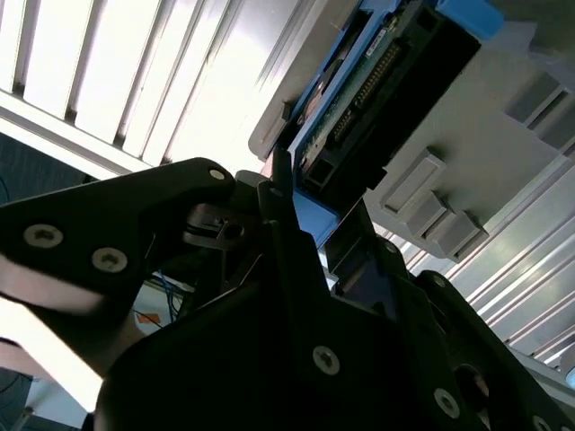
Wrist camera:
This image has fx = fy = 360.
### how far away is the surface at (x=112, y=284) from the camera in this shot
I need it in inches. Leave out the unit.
2.5

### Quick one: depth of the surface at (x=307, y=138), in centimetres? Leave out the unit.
14.9

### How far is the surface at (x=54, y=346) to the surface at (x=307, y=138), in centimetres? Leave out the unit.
11.4

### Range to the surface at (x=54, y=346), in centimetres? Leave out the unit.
6.3

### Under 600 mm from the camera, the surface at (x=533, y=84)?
Yes

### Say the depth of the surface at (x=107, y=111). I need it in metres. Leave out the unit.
0.272

